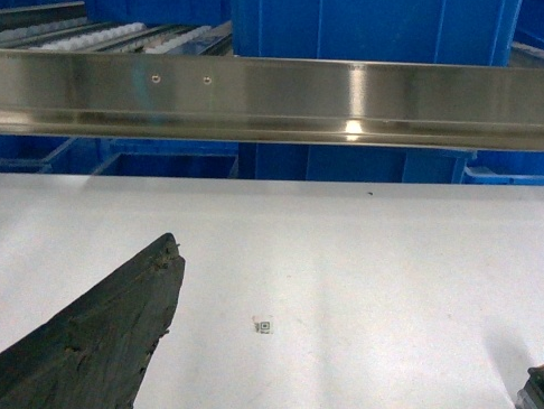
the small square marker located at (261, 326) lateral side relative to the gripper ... left
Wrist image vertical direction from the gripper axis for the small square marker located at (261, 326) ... down
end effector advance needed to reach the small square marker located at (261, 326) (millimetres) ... 187
